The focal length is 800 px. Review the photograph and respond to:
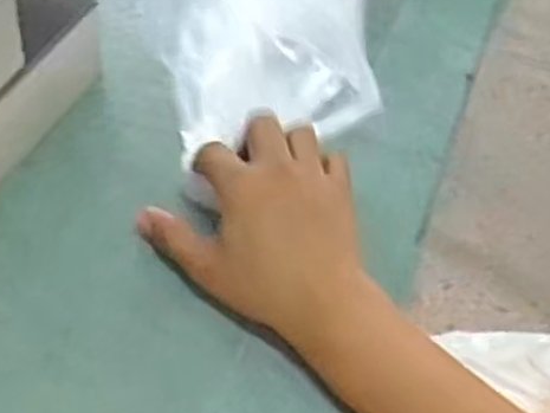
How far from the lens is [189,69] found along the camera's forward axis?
0.49 metres

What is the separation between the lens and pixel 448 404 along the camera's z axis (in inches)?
13.23

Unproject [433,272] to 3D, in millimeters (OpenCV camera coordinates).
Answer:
(304, 126, 1531)

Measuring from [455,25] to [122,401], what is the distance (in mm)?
381

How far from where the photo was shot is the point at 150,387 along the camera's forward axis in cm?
37.9

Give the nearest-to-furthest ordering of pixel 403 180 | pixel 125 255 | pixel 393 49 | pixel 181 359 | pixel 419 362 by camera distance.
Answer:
pixel 419 362
pixel 181 359
pixel 125 255
pixel 403 180
pixel 393 49

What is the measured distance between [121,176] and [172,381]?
0.14 metres

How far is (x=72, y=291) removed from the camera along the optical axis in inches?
16.32

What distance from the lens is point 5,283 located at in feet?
1.36

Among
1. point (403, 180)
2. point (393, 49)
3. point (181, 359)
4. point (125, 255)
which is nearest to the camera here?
point (181, 359)

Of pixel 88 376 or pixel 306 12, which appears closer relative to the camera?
pixel 88 376

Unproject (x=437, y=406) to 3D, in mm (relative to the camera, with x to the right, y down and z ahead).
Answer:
(68, 84, 337)

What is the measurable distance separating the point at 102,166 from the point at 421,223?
19.1cm

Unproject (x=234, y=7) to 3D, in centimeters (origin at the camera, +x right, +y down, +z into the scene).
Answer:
(-2.4, -12.0, 48.0)

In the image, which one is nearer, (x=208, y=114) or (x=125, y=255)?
(x=125, y=255)

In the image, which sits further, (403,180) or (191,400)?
(403,180)

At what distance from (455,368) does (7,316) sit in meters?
0.22

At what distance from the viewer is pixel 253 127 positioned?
0.43 m

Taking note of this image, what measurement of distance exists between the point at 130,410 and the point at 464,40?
1.206 feet

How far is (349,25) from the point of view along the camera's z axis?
49.6 centimetres

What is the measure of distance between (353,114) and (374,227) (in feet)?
0.24

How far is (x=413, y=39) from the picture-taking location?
1.926 feet

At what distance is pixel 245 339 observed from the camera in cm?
39.8
